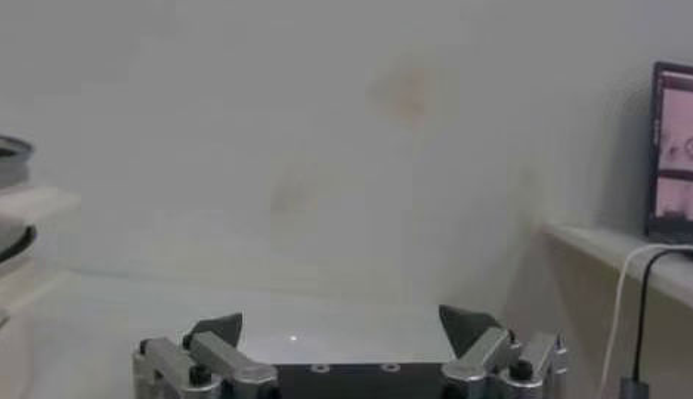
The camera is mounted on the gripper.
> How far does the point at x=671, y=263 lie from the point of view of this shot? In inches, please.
22.1 in
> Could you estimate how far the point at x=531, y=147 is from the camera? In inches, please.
28.8 in
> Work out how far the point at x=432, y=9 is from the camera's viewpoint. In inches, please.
26.6 in
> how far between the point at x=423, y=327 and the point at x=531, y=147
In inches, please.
12.1 in
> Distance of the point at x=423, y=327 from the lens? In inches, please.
27.0 in
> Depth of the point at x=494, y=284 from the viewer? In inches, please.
30.3 in
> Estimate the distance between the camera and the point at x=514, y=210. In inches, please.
29.5 in
